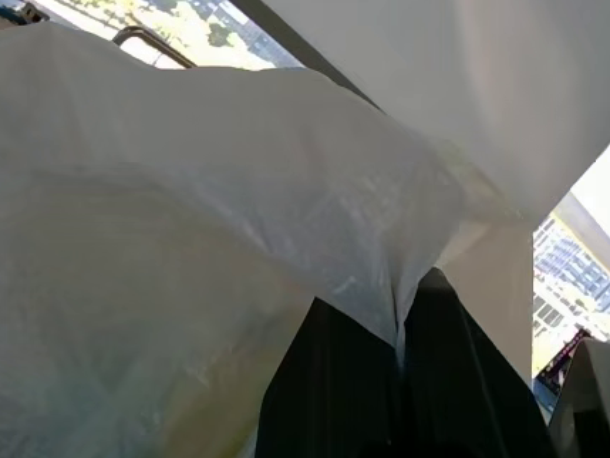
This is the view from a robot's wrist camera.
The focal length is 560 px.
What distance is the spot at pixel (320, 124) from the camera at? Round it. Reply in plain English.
In this image, the depth of the spot at pixel (320, 124) is roughly 4 inches.
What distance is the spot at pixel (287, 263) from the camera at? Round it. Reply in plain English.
In this image, the depth of the spot at pixel (287, 263) is roughly 3 inches.
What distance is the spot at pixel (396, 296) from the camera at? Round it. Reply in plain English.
In this image, the depth of the spot at pixel (396, 296) is roughly 3 inches.
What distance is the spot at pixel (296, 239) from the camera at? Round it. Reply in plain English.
In this image, the depth of the spot at pixel (296, 239) is roughly 3 inches.
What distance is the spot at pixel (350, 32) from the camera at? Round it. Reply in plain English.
In this image, the depth of the spot at pixel (350, 32) is roughly 35 inches.
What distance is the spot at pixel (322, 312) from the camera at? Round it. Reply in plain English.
In this image, the depth of the spot at pixel (322, 312) is roughly 3 inches.
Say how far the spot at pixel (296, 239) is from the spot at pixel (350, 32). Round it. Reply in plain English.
Going straight from the spot at pixel (296, 239) to the spot at pixel (350, 32) covers 34 inches.
